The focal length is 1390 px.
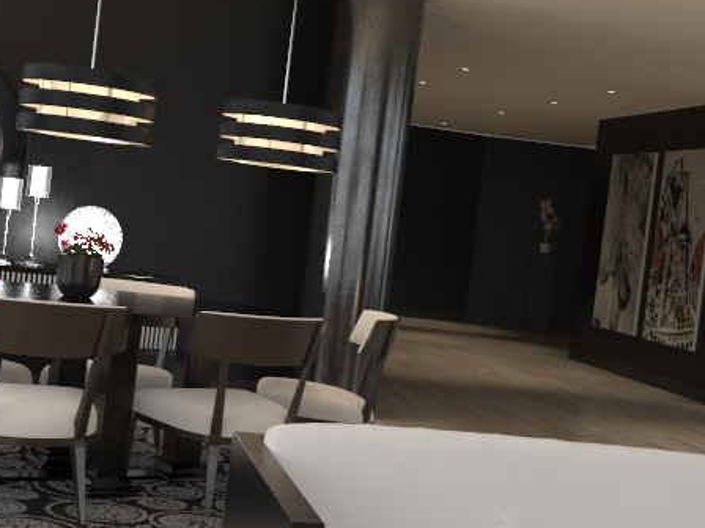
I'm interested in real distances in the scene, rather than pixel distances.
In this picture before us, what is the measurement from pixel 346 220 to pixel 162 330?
137 centimetres

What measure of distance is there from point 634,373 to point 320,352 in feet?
19.6

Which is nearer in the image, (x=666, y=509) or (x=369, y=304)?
(x=666, y=509)

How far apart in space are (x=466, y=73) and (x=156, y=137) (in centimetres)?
498

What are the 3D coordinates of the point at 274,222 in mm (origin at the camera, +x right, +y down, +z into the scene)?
(-497, -269, 9037)

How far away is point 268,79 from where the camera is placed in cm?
892

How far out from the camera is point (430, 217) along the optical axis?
1990 centimetres

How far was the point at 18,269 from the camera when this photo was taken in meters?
7.52

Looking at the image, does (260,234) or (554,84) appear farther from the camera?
(554,84)

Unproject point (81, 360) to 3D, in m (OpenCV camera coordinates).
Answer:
(-1.15, 0.41, 6.02)

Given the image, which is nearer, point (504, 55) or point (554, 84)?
point (504, 55)

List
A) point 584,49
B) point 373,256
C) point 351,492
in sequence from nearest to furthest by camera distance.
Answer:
1. point 351,492
2. point 373,256
3. point 584,49

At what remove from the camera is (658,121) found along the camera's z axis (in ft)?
45.7

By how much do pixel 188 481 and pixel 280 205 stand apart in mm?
3326

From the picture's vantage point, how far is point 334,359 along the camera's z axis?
863cm

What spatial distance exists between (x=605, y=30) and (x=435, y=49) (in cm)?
235

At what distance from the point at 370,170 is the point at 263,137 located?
2674 millimetres

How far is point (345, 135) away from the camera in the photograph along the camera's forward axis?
861 centimetres

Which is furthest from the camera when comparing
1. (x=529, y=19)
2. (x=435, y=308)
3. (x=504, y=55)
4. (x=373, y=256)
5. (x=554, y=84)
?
(x=435, y=308)

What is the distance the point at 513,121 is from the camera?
680 inches

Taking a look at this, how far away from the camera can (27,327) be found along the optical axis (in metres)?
4.88

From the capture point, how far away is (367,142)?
859cm

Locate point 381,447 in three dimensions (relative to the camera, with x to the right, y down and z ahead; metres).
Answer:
(0.06, 0.36, 2.71)
